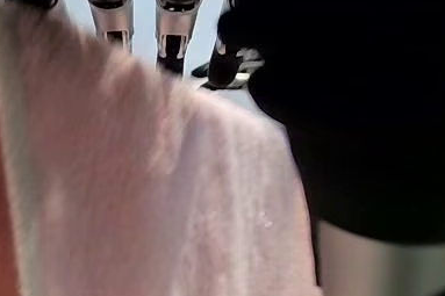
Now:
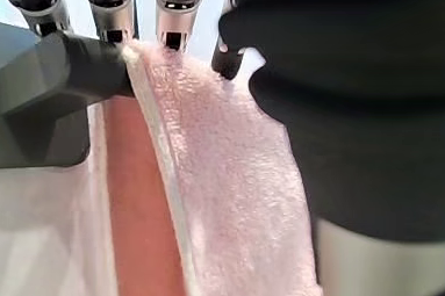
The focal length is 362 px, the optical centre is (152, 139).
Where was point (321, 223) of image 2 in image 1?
on the gripper
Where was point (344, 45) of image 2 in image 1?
on the gripper
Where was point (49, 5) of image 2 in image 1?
on the gripper
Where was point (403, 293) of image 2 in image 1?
on the gripper
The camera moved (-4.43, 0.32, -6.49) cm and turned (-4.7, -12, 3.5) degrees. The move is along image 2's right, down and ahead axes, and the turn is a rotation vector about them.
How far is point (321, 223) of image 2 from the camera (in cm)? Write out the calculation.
In image 1: it moves with the camera, so can't triangulate
Depth ≈ 6.8 cm
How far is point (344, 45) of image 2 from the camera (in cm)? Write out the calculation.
In image 1: it moves with the camera, so can't triangulate
Depth ≈ 4.9 cm
